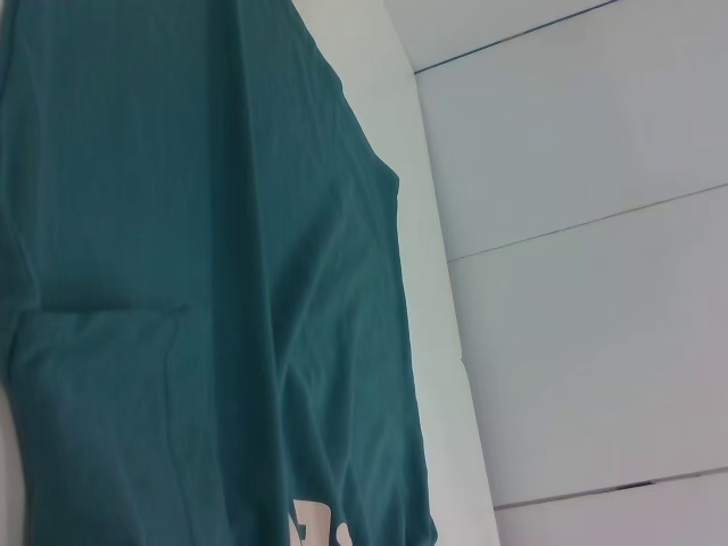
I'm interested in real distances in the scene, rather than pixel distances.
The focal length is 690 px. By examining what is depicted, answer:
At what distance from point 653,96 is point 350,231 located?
2.322 ft

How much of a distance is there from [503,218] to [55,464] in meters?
0.957

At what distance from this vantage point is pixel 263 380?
340 millimetres

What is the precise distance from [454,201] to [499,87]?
0.227 meters

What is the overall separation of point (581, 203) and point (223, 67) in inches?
29.91

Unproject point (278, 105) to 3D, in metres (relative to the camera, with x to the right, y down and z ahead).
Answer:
(-0.058, -0.127, 0.512)

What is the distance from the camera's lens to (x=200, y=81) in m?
0.397

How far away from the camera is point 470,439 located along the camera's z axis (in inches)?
34.98

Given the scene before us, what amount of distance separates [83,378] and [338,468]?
0.221 meters

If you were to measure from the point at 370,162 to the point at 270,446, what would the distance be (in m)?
0.463

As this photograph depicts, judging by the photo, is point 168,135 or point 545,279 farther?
point 545,279

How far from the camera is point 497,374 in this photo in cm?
100.4

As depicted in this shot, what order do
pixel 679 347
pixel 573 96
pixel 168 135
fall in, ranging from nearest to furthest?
pixel 168 135
pixel 679 347
pixel 573 96

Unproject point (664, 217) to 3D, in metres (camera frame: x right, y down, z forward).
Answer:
(0.442, -0.086, 1.004)

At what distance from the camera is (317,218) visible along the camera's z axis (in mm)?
531

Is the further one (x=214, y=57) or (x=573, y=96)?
(x=573, y=96)

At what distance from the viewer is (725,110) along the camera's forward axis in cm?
103.3

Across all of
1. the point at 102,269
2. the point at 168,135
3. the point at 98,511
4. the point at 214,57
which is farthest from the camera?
the point at 214,57

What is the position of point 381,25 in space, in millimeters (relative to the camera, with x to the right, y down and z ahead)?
(38, -386, 1067)

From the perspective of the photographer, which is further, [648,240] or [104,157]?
[648,240]

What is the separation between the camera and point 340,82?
0.684 meters

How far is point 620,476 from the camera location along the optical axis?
2.946 feet

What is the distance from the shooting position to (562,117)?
1132 mm
